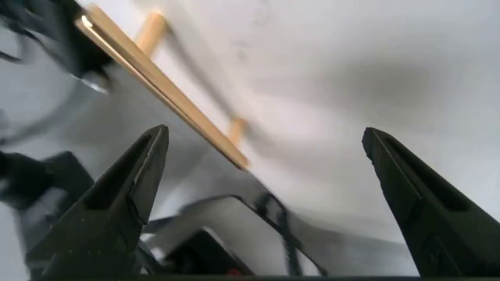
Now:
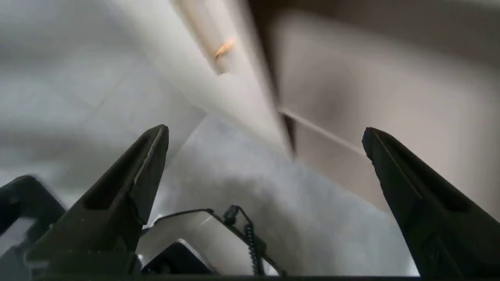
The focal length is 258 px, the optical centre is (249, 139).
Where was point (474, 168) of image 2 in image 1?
out of view
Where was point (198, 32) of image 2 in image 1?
out of view
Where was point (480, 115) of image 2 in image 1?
out of view
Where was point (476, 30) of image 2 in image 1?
out of view
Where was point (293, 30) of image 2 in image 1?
out of view
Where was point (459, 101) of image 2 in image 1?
out of view
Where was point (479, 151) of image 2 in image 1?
out of view
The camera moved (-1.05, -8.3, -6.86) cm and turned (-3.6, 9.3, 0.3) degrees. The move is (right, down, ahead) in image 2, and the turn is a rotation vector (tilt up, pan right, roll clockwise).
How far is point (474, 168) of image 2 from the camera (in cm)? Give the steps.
Match in image 1: out of view, so can't triangulate
Estimated depth ≈ 37.6 cm
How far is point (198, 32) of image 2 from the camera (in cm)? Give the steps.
Match in image 1: out of view, so can't triangulate
Estimated depth ≈ 34.3 cm
